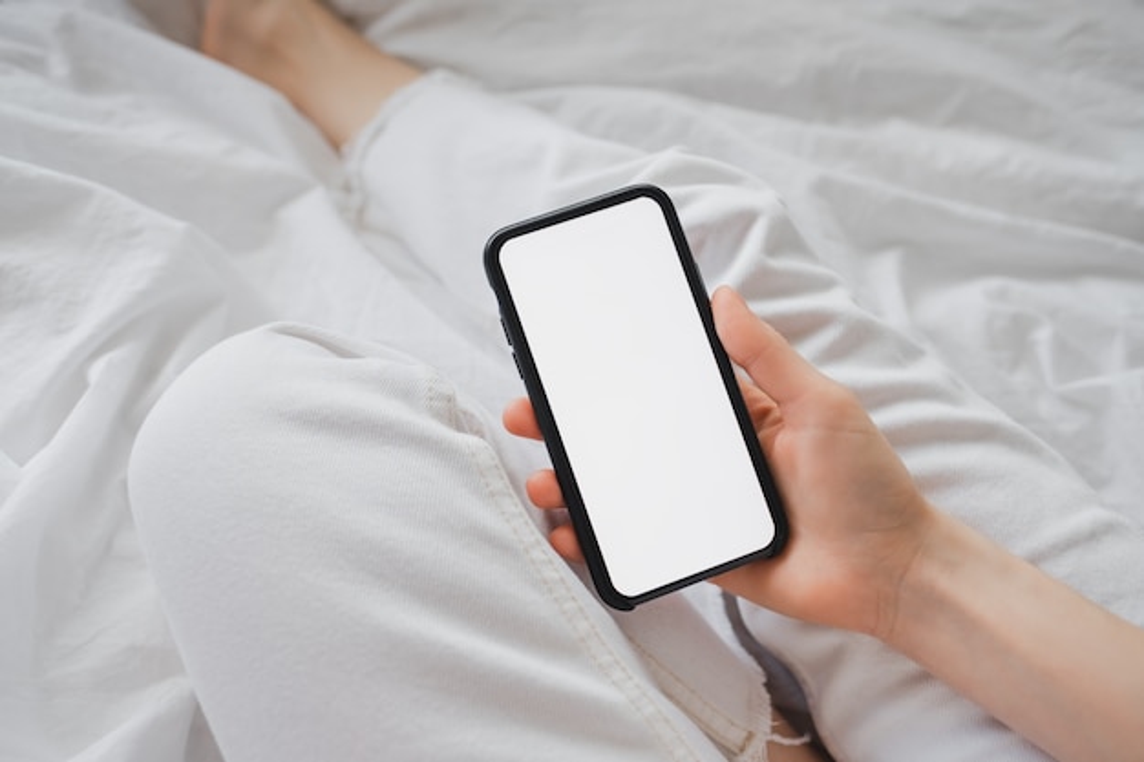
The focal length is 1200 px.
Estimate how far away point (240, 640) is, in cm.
37.0
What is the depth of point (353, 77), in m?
0.59
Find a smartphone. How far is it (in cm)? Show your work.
Pixel: (635, 393)
Edges: (569, 207), (697, 580)
Span in pixels = sqrt((697 - 569)**2 + (580 - 207)**2) = 394 px
Physical span ~ 14.4 cm
Distance = focal length * physical span / span in pixels = 1200 * 14.4 / 394 = 43.9 cm
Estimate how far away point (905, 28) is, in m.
0.57
